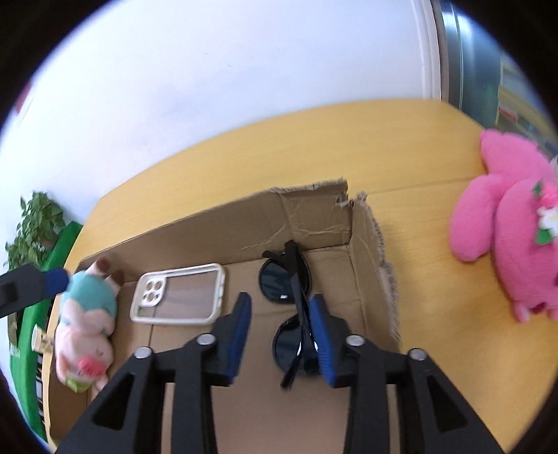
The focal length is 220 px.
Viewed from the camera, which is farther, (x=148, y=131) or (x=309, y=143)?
(x=148, y=131)

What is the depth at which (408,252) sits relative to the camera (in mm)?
198

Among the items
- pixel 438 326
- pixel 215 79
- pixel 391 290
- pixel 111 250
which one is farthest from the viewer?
pixel 215 79

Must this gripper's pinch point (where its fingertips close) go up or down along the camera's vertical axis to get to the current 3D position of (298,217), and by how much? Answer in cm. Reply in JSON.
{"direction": "up", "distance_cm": 5.9}

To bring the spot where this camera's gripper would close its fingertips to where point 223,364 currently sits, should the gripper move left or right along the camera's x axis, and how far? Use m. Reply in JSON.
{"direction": "left", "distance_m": 0.022}

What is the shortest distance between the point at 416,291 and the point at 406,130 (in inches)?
13.68

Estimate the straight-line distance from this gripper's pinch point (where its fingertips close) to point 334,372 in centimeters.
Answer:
6.8

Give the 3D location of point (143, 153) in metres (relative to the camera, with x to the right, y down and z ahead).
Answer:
(-0.477, -0.307, 0.590)

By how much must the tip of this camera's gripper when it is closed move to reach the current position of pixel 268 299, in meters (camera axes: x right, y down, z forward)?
(-0.013, 0.020, 0.075)

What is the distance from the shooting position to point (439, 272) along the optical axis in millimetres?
173

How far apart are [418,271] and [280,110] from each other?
1.801 feet

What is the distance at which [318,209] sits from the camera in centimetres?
19.5

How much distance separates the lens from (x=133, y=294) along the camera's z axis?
0.263 m

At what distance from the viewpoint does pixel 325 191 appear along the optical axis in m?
0.181

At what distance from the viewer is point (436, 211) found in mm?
216

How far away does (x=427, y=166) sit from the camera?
0.872ft

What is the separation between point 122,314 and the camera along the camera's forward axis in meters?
0.245

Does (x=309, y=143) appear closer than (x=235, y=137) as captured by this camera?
Yes

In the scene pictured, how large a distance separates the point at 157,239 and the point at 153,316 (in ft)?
0.328

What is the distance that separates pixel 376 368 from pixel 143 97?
29.60 inches

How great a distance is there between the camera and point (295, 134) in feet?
1.399

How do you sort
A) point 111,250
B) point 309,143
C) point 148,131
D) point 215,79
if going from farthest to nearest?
point 148,131, point 215,79, point 309,143, point 111,250

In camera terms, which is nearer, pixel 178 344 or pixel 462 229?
pixel 462 229

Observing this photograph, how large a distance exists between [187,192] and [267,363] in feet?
1.173

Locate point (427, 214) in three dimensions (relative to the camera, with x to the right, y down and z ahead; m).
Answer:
(0.180, -0.033, 0.217)

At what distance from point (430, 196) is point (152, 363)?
31.9cm

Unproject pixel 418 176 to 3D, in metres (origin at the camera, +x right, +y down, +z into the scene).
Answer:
(0.204, -0.096, 0.259)
